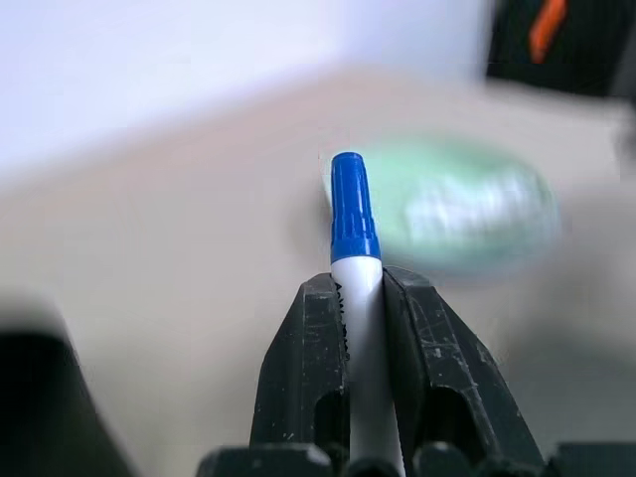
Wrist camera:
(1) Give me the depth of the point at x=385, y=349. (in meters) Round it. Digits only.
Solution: 0.08
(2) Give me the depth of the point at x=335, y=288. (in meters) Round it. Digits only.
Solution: 0.09
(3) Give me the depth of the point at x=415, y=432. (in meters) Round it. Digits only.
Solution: 0.06
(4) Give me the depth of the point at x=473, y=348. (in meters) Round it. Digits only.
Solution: 0.07
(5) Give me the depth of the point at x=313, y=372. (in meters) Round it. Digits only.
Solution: 0.06
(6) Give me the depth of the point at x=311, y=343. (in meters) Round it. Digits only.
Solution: 0.07
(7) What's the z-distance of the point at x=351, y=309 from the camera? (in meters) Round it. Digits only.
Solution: 0.09
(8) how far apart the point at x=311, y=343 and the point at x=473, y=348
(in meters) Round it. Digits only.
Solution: 0.03
